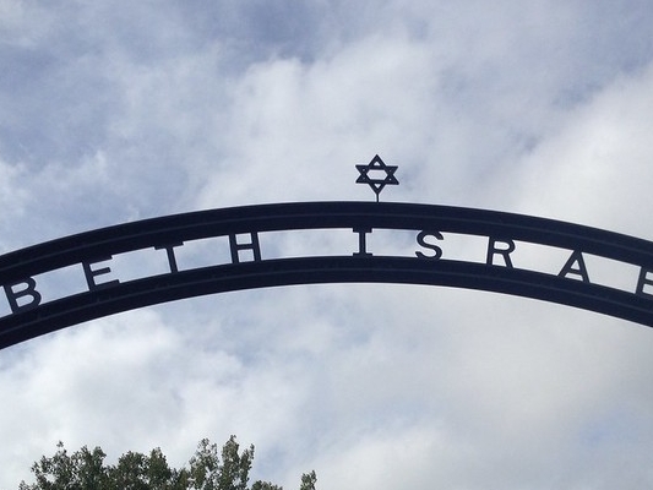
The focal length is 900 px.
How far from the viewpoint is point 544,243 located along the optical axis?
1115 centimetres

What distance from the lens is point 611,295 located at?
36.3 feet

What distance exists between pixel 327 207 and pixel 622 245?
12.1ft

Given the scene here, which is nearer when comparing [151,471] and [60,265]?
[60,265]

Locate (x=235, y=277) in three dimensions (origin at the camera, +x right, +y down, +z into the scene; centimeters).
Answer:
(-112, 40, 1122)

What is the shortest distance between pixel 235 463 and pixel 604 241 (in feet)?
54.6

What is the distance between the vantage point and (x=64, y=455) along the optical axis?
26475 millimetres

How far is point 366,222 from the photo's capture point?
11231 mm

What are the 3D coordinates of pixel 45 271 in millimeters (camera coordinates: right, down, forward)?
(-3370, 317, 10983)

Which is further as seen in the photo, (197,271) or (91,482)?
(91,482)

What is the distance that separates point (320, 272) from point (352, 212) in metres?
0.85

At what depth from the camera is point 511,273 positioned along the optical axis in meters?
11.1

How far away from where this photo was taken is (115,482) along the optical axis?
25.8m

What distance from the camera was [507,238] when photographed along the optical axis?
11.2 metres

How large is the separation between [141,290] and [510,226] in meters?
4.62

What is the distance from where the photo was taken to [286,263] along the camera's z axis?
37.0 ft

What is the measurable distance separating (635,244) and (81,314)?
683 cm

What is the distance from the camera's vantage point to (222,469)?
2524 centimetres

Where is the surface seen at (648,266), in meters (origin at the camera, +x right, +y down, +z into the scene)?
(4.00, 0.27, 11.03)

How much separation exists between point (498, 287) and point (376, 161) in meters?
2.18

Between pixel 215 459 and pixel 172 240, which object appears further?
pixel 215 459
